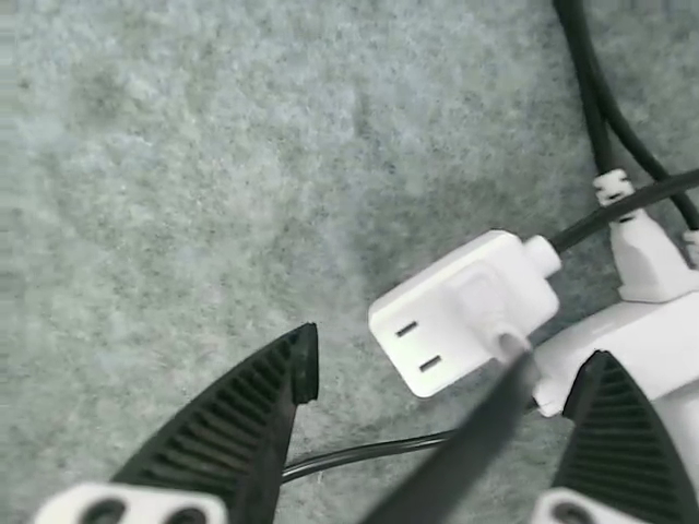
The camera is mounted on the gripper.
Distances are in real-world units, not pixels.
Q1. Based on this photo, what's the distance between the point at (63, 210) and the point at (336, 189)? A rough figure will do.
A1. About 9 cm apart.

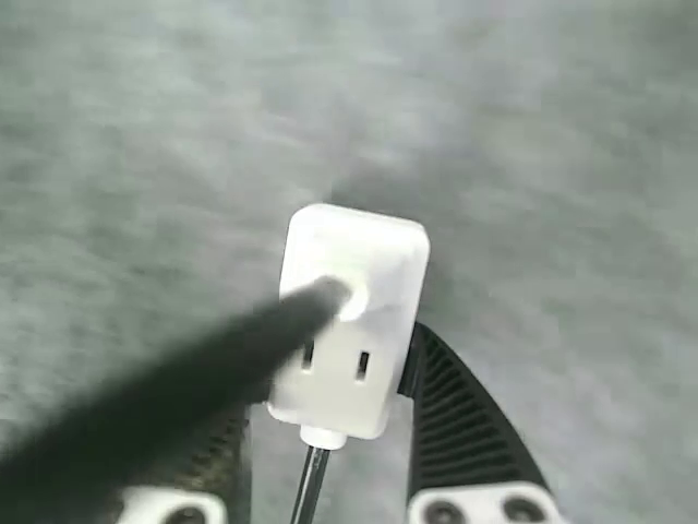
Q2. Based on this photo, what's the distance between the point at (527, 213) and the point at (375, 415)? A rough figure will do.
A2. About 6 cm apart.

